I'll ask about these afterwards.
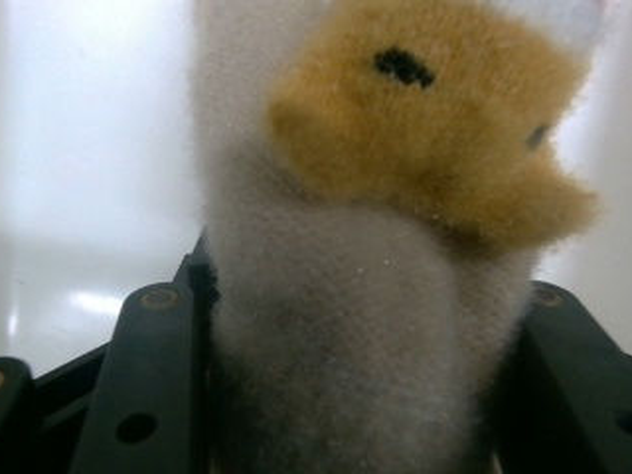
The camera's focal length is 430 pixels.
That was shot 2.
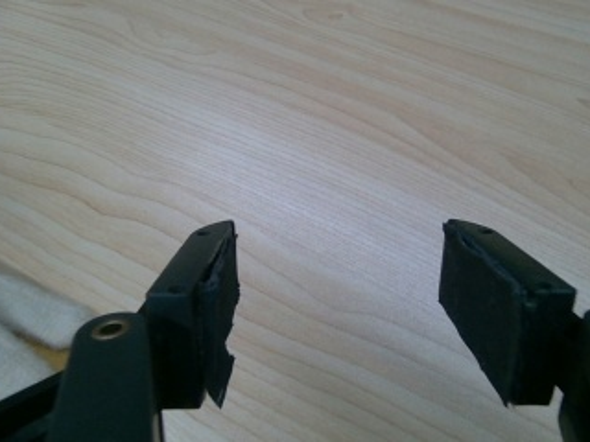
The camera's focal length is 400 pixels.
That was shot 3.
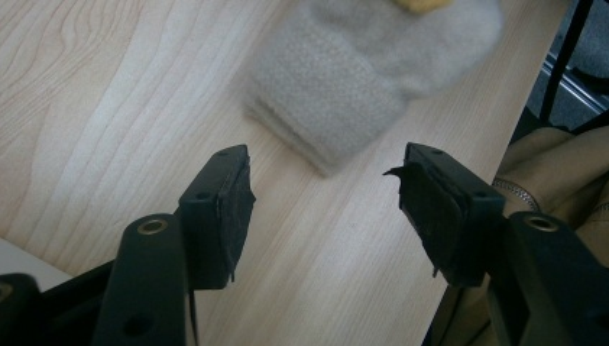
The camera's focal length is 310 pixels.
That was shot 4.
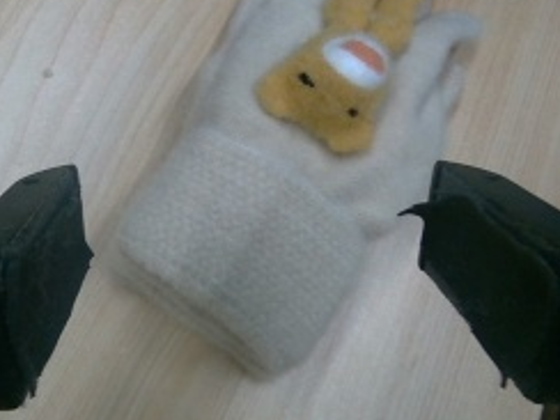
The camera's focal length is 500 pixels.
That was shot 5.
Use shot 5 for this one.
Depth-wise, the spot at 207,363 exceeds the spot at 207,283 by 3.0 cm.
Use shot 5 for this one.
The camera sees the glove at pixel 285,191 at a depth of 15.4 cm.
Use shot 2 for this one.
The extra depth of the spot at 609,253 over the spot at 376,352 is 10.1 cm.
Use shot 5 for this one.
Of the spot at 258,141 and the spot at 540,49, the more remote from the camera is the spot at 540,49.
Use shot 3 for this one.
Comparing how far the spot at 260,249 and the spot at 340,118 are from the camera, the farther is the spot at 340,118.
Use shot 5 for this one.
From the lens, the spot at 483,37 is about 25.6 cm away.
